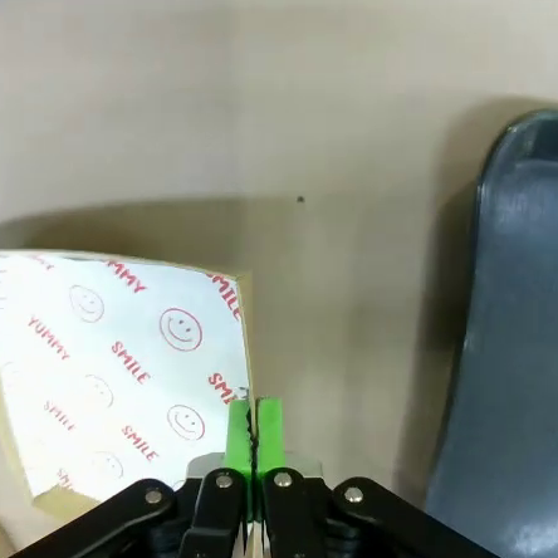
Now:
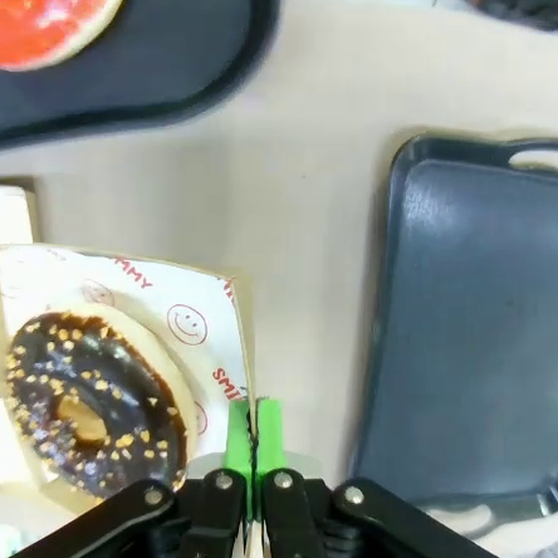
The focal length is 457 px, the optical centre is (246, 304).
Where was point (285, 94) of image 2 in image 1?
[258, 40]
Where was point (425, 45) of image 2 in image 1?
out of view
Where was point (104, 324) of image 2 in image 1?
moved
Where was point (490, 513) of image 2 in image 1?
out of view
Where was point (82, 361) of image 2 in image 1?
moved
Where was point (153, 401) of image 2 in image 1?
moved
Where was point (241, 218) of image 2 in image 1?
hidden
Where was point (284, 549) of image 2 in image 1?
on the gripper
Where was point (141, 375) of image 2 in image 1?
moved
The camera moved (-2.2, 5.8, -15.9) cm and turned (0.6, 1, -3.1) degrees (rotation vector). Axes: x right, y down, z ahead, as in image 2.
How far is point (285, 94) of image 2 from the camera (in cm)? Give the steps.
Same point in image 1: (258, 40)
Lens distortion: too large to triangulate
Estimated depth ≈ 30.6 cm
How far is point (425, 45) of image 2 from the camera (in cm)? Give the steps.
Same point in image 1: out of view, so can't triangulate
Estimated depth ≈ 28.2 cm
